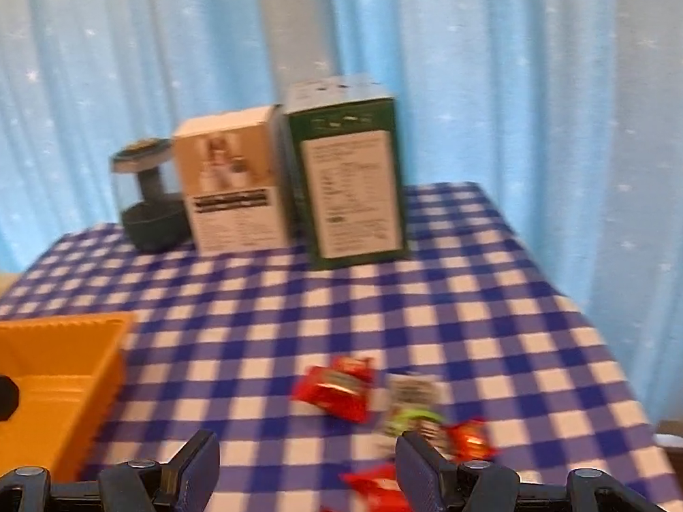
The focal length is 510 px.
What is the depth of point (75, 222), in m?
1.211
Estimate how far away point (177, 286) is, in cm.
67.2
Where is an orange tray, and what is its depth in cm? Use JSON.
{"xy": [57, 338], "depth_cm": 52.1}
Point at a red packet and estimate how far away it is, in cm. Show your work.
Pixel: (335, 390)
Edge pixels: (301, 378), (367, 405)
Size in pixels = sqrt((367 - 301)**2 + (405 - 378)**2) = 71 px
True size ~ 6.1 cm
Distance from the camera = focal length * true size / size in pixels = 510 * 6.1 / 71 = 43.8 cm
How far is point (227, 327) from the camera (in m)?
0.569
